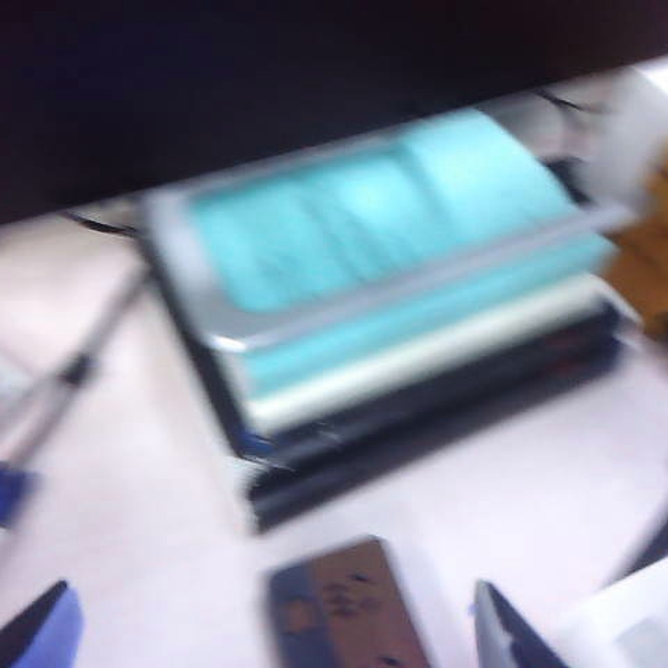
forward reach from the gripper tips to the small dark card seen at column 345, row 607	0.154 metres
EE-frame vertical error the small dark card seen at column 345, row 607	down by 0.202 metres
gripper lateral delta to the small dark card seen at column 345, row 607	right by 0.013 metres
